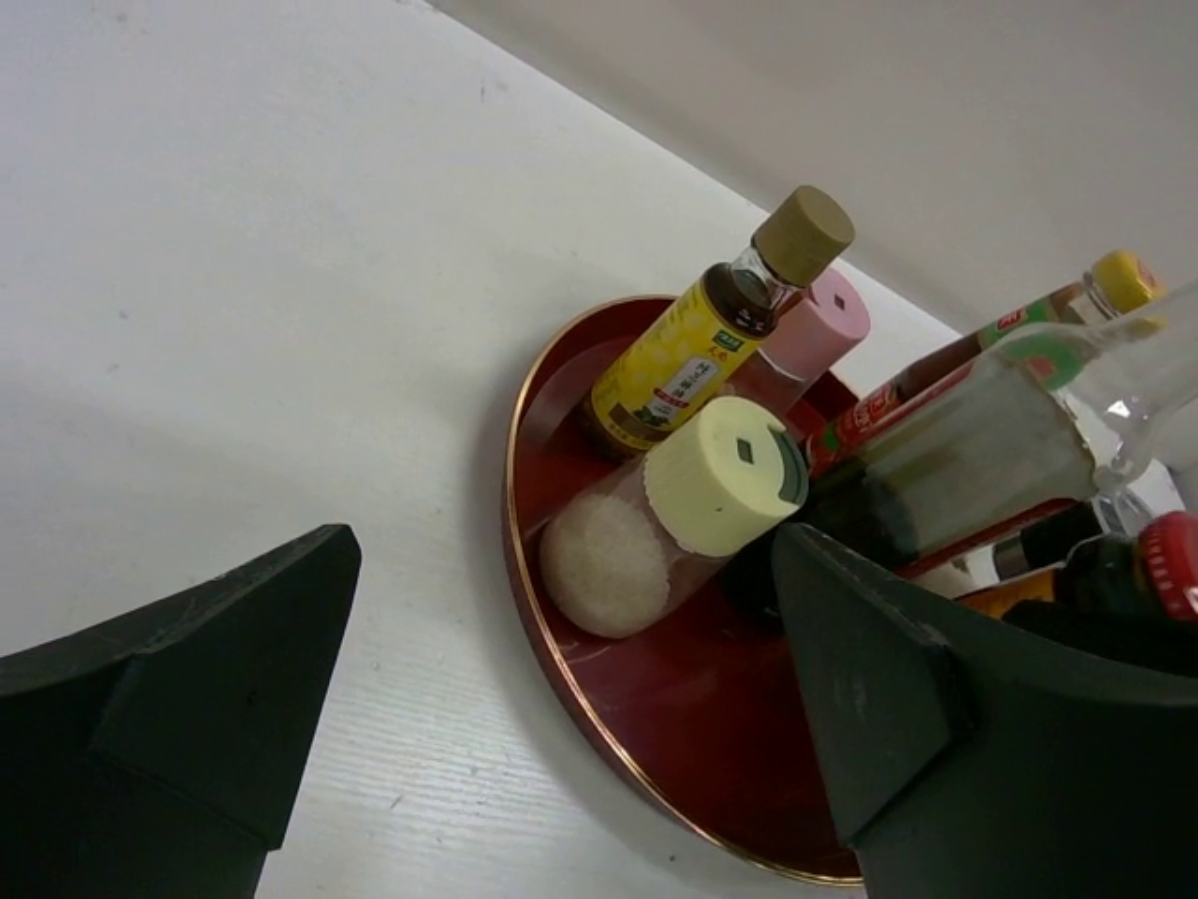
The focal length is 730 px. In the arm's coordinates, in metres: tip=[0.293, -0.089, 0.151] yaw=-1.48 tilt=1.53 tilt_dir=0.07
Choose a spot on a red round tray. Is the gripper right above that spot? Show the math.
Red round tray: pixel (687, 703)
Where the gripper would land: (359, 720)
Gap right in the image ≈ 0.134 m
Gap up in the image ≈ 0.026 m
Image right, in the arm's axes = (cos(yaw), sin(yaw)) = (cos(-1.48), sin(-1.48)) = (0.091, -0.996)
Image up, in the arm's axes = (-sin(yaw), cos(yaw)) = (0.996, 0.091)
Move = gap right × image right + gap up × image up = 0.134 × (0.091, -0.996) + 0.026 × (0.996, 0.091) = (0.038, -0.131) m
New position = tip + move = (0.293, -0.089) + (0.038, -0.131) = (0.331, -0.220) m
Distance to move = √(0.038² + (-0.131)²) = 0.136 m
Lined up (within 0.02 m)? 0.136 ≥ 0.02, so no
